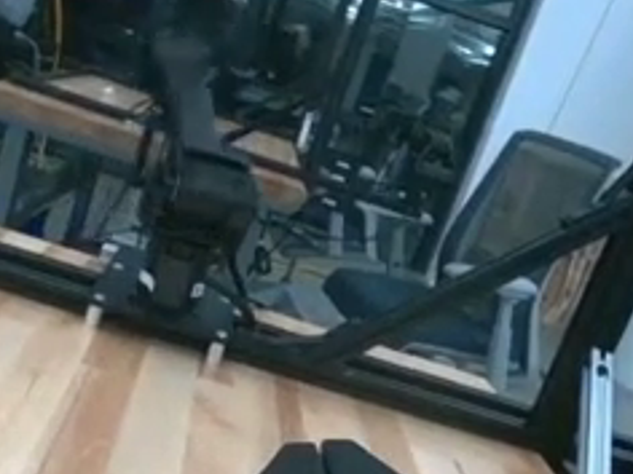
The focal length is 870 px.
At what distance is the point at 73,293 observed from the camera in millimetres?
727

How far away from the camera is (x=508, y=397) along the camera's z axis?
826 millimetres

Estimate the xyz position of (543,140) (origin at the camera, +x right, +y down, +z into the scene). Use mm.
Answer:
(678, -285, 2732)

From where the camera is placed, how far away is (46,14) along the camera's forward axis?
11.872 ft

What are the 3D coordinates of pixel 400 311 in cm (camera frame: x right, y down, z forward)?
(7.2, 6.7, 76.6)

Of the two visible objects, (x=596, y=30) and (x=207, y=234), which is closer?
(x=207, y=234)

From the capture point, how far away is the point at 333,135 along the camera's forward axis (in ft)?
9.113

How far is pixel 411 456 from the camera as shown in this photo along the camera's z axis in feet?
2.198

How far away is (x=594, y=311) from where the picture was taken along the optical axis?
0.745m

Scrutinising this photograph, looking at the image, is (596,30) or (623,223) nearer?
(623,223)

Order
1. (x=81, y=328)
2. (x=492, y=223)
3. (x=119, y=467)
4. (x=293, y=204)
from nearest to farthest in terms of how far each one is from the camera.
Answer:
(x=119, y=467)
(x=81, y=328)
(x=293, y=204)
(x=492, y=223)

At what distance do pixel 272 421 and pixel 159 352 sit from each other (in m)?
0.121

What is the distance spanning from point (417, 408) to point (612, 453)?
174mm

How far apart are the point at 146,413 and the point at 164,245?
18.6cm

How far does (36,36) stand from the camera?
361.3cm

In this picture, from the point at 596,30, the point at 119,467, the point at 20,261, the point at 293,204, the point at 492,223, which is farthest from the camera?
the point at 596,30

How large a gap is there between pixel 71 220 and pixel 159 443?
95.88 inches

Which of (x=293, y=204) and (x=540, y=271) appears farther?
(x=293, y=204)

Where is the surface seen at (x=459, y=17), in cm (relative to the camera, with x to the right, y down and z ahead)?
(59.6, -92.1, 384.5)

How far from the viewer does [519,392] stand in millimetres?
831

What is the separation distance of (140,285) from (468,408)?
0.310 meters

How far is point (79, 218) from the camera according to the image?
291.0 centimetres

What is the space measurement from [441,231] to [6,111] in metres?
1.465
